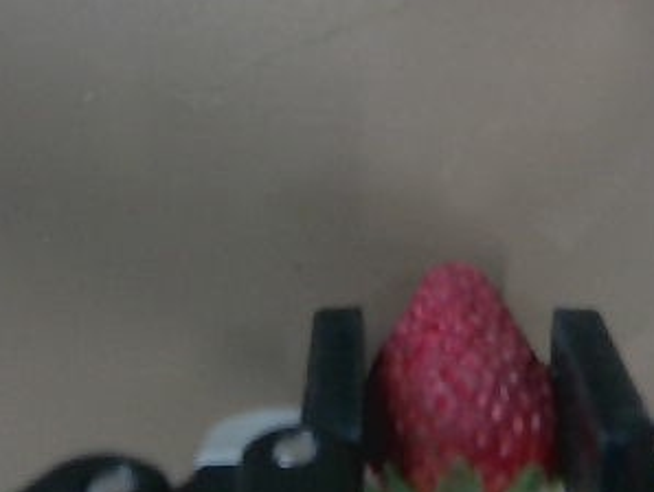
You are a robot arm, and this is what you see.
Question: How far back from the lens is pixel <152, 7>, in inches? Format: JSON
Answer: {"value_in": 5.8}

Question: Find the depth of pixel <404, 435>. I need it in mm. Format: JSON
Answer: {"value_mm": 122}

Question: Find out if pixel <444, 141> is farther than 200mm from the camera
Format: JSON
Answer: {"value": false}

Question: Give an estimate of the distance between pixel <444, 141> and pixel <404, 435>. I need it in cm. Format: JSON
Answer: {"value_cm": 4.8}

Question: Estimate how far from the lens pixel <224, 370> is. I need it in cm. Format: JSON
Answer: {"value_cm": 17.2}

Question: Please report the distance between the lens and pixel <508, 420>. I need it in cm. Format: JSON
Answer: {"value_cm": 13.7}

